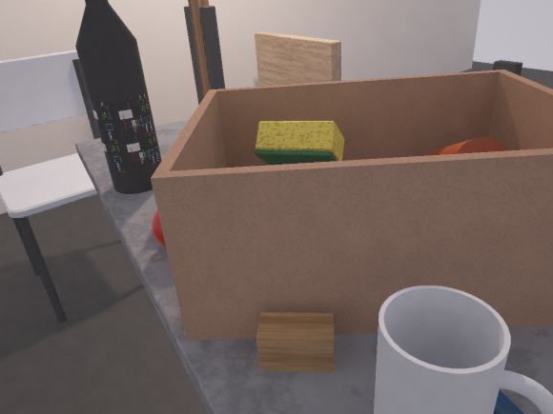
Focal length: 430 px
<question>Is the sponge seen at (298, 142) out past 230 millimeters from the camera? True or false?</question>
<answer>true</answer>
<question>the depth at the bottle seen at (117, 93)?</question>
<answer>approx. 642 millimeters</answer>
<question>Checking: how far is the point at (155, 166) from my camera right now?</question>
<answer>approx. 722 millimeters</answer>
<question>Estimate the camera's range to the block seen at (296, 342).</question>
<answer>approx. 354 millimeters</answer>
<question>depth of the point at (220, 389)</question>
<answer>approx. 359 millimeters</answer>
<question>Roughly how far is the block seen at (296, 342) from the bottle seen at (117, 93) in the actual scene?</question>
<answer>approx. 475 millimeters</answer>
